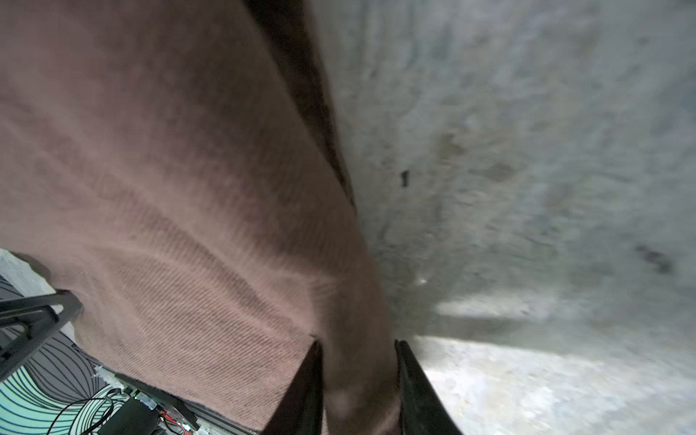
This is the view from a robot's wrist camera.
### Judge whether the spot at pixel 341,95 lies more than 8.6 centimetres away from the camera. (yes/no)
no

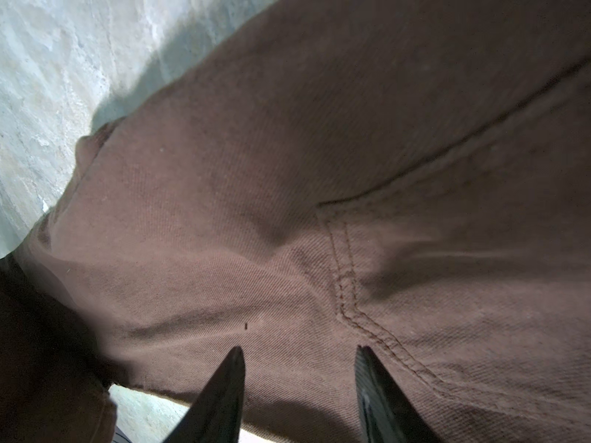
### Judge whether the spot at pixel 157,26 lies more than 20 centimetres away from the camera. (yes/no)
no

